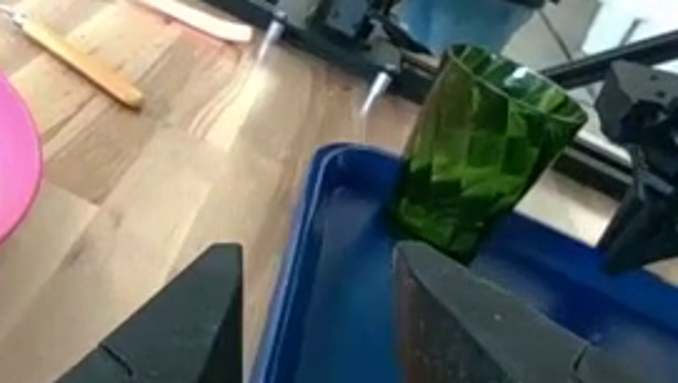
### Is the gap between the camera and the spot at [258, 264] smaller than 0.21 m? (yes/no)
no

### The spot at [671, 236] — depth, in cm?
The spot at [671, 236] sits about 53.7 cm away.

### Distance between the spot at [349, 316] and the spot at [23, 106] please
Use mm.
Around 191 mm, point to point.

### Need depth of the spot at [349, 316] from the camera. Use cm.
Somewhere near 41.9 cm.

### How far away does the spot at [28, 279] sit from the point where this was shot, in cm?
That's 33.1 cm.

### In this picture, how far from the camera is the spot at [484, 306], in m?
About 0.088 m from the camera.

